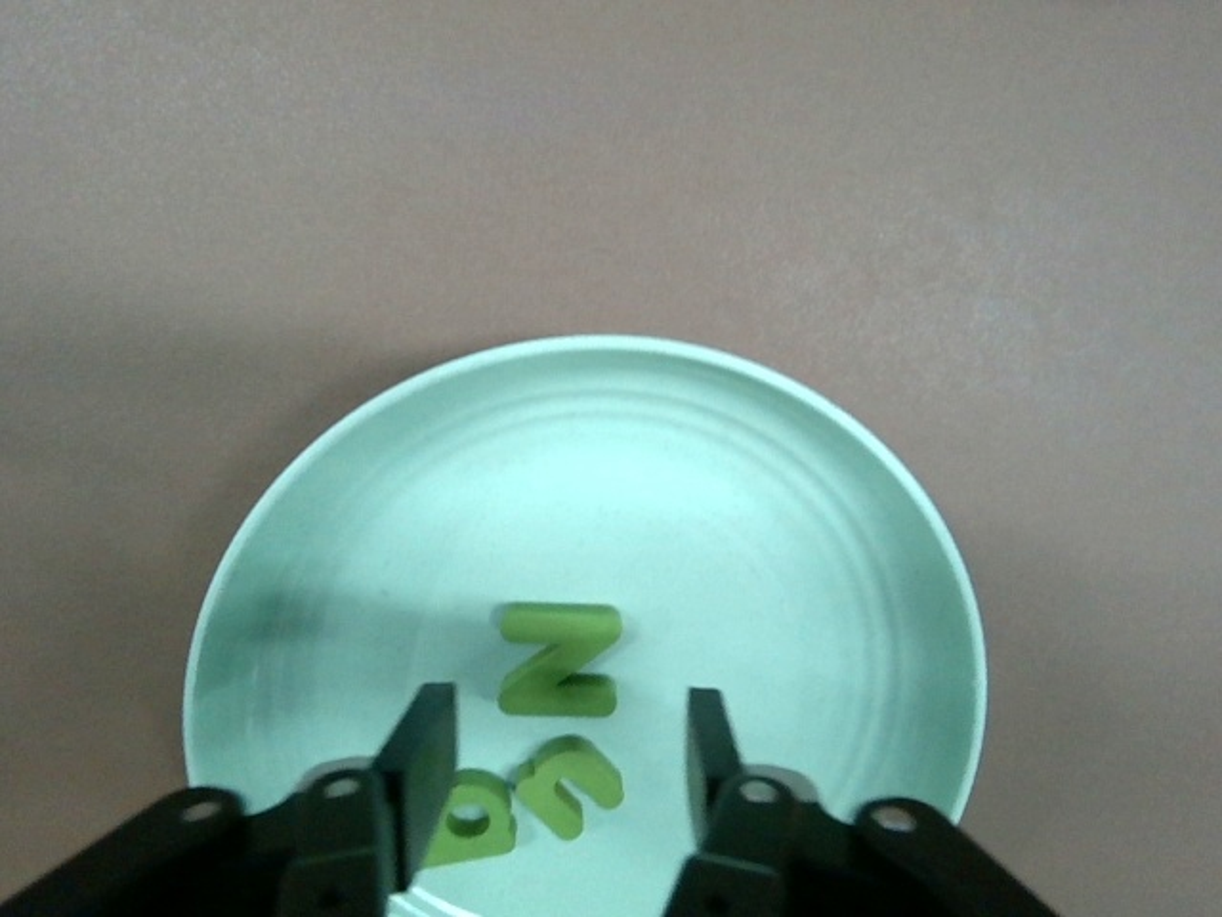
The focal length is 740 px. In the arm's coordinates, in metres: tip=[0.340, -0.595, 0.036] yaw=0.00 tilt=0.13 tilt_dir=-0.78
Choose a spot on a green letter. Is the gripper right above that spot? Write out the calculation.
Green letter: pixel (545, 686)
Spot straight below the gripper: (567, 683)
Gap right in the image ~ -0.006 m
Gap up in the image ~ -0.001 m
Image right, in the arm's axes = (cos(yaw), sin(yaw)) = (cos(0.00), sin(0.00)) = (1.000, 0.000)
Image up, in the arm's axes = (-sin(yaw), cos(yaw)) = (0.000, 1.000)
Move = gap right * image right + gap up * image up = -0.006 * (1.000, 0.000) + (-0.001) * (0.000, 1.000) = (-0.006, -0.001) m
Goal = tip + move = (0.340, -0.595) + (-0.006, -0.001) = (0.334, -0.596) m
Distance to move = sqrt((-0.006)**2 + (-0.001)**2) = 0.006 m
Lined up (within 0.02 m)? 0.006 < 0.02, so yes
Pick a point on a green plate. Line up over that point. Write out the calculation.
Green plate: pixel (669, 482)
Spot straight below the gripper: (567, 683)
Gap right in the image ~ 0.028 m
Gap up in the image ~ 0.052 m
Image right, in the arm's axes = (cos(yaw), sin(yaw)) = (cos(0.00), sin(0.00)) = (1.000, 0.000)
Image up, in the arm's axes = (-sin(yaw), cos(yaw)) = (0.000, 1.000)
Move = gap right * image right + gap up * image up = 0.028 * (1.000, 0.000) + 0.052 * (0.000, 1.000) = (0.028, 0.052) m
Goal = tip + move = (0.340, -0.595) + (0.028, 0.052) = (0.368, -0.543) m
Distance to move = sqrt(0.028**2 + 0.052**2) = 0.059 m
Already lined up (within 0.02 m)? 0.059 >= 0.02, so no
